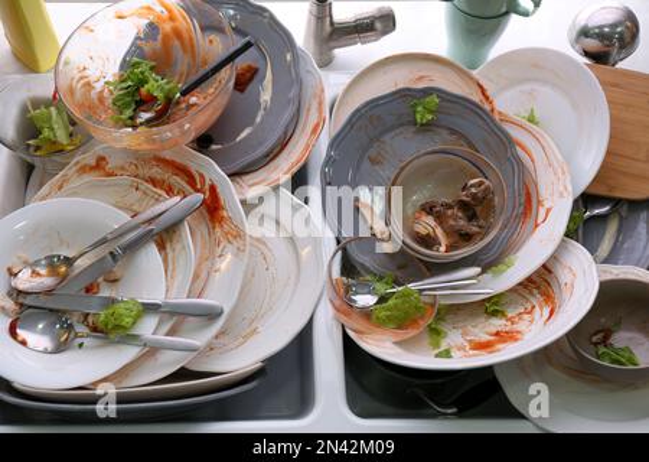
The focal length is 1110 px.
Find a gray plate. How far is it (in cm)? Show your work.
Position in the image: (397, 145)
Edge pixels: (323, 163), (521, 160)
Size in the image = sqrt((521 - 323)^2 + (163 - 160)^2) = 198 px
Real size: about 22.5 cm
Distance from the camera = focal length * real size / size in the image = 1110 * 22.5 / 198 = 126.1 cm
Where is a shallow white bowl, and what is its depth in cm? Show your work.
Position in the image: (512, 332)
Edge pixels: (374, 355), (596, 280)
Size in the image = sqrt((596 - 374)^2 + (355 - 280)^2) = 234 px
Real size: about 25.1 cm
Distance from the camera = focal length * real size / size in the image = 1110 * 25.1 / 234 = 119.1 cm
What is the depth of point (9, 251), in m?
1.169
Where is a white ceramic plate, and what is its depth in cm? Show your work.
Position in the image: (144, 393)
Edge pixels: (18, 390), (263, 364)
Size in the image = sqrt((263 - 18)^2 + (390 - 364)^2) = 246 px
Real size: about 24.8 cm
Distance from the camera = focal length * real size / size in the image = 1110 * 24.8 / 246 = 111.9 cm
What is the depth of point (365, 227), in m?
1.227
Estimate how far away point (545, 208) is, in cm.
121.8
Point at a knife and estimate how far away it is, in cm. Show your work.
Position in the image: (107, 301)
Edge pixels: (10, 296), (222, 309)
Size in the image = sqrt((222 - 10)^2 + (309 - 296)^2) = 212 px
Real size: about 21.9 cm
Distance from the camera = focal length * real size / size in the image = 1110 * 21.9 / 212 = 114.7 cm
